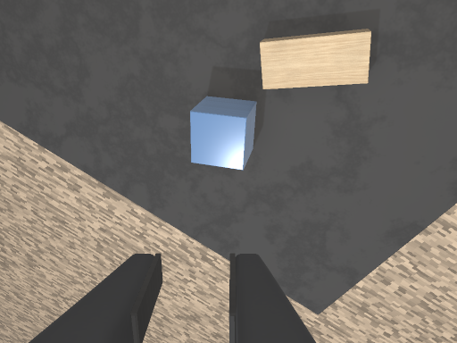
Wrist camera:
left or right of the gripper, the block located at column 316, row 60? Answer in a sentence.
To grasp the block located at column 316, row 60, the jaws have to slide right.
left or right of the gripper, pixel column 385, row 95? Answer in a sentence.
To grasp pixel column 385, row 95, the jaws have to slide right.
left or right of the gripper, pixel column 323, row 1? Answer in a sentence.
To grasp pixel column 323, row 1, the jaws have to slide right.
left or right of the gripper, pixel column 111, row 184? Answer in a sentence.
To grasp pixel column 111, row 184, the jaws have to slide left.
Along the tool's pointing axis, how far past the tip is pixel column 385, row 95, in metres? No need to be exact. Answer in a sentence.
In the gripper's forward direction, the gap from the tips to pixel column 385, row 95 measures 0.27 m.
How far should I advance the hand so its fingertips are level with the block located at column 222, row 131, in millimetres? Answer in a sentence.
The gripper's remaining advance to be level with the block located at column 222, row 131 is 253 mm.
